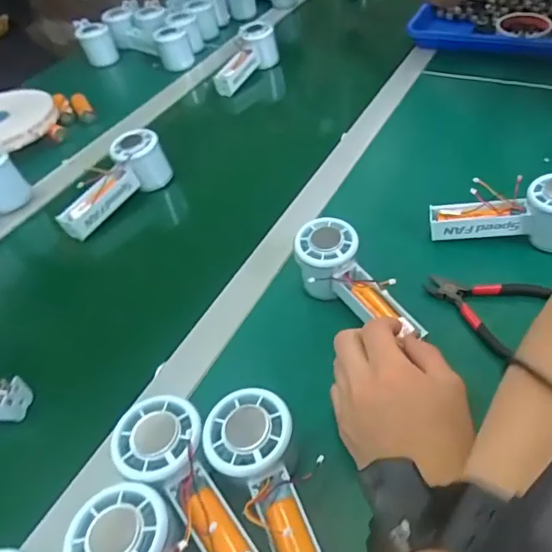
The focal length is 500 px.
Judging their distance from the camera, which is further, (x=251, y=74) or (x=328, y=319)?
(x=251, y=74)

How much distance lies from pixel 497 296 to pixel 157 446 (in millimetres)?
310

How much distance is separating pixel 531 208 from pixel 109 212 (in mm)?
477

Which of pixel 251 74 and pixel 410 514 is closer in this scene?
pixel 410 514

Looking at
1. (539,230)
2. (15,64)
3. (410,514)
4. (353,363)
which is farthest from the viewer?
(15,64)

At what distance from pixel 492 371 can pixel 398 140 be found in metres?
0.436

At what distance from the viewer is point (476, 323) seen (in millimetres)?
411

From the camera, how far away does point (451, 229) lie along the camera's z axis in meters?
0.479

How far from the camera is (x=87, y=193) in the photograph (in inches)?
24.46

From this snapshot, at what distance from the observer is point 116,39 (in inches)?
38.09

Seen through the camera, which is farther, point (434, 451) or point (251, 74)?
point (251, 74)

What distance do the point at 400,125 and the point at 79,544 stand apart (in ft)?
2.062

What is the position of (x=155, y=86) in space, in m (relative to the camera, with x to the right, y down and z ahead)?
(-0.212, -0.348, 0.950)

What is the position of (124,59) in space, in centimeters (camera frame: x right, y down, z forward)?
(-27.1, -40.3, 96.7)

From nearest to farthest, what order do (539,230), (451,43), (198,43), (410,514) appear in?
1. (410,514)
2. (539,230)
3. (451,43)
4. (198,43)

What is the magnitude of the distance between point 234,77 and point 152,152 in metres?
0.242

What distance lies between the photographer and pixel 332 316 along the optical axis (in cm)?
46.1

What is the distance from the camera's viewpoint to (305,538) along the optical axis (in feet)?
1.026

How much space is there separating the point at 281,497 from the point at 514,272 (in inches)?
19.97

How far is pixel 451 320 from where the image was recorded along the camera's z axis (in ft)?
1.414

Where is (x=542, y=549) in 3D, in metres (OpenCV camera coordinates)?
(0.093, 0.096, 0.163)

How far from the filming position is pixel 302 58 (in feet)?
4.011

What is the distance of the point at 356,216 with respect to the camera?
0.750 m
